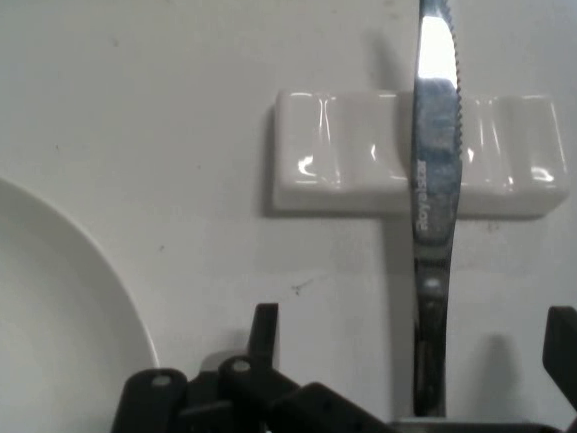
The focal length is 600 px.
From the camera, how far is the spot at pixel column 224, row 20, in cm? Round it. about 24 cm
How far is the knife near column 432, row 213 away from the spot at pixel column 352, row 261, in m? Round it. about 0.03 m
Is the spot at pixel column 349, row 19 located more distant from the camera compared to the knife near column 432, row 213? yes
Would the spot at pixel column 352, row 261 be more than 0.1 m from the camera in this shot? yes
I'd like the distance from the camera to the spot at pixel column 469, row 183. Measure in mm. about 211 mm
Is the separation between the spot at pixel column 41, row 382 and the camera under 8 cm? no
